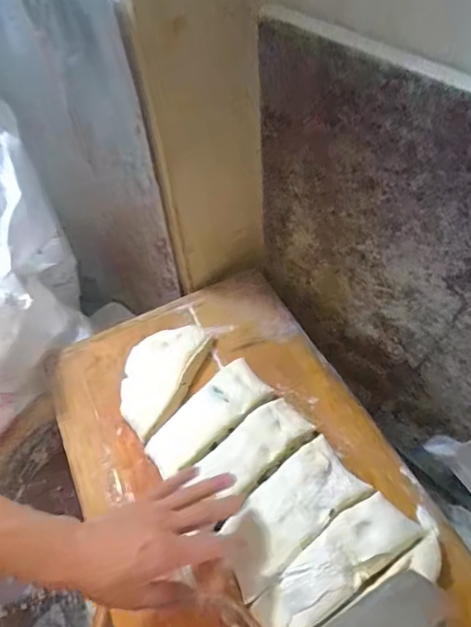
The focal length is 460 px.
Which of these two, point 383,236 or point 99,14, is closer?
point 99,14

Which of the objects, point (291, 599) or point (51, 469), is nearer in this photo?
point (291, 599)

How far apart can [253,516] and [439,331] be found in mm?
325

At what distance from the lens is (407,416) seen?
0.80m

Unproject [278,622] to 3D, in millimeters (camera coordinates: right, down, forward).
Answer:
(46, 329, 492)

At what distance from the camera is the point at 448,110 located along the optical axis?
0.40 meters

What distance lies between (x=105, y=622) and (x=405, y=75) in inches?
33.21

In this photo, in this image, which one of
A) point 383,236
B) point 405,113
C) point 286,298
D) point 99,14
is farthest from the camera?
point 286,298

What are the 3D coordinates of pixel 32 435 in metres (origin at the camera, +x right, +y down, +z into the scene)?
(-0.316, 0.191, 0.723)

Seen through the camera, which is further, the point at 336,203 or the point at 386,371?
the point at 386,371

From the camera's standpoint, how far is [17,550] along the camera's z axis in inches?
15.31

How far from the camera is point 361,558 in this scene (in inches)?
20.17

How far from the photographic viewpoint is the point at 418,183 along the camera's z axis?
1.542 feet

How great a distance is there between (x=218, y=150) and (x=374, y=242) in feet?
0.93

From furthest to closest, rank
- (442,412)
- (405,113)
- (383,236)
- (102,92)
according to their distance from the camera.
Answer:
(442,412) > (102,92) > (383,236) > (405,113)

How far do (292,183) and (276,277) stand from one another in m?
0.21

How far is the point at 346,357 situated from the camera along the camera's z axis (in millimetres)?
811

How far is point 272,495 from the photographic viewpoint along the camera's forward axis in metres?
0.56

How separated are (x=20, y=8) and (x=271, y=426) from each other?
1.966 ft

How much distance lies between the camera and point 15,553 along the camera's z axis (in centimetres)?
38.8

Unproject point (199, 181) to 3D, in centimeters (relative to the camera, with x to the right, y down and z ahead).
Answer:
(-5.6, -20.6, 71.9)

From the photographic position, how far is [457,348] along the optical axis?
1.923ft

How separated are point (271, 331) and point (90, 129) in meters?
0.41
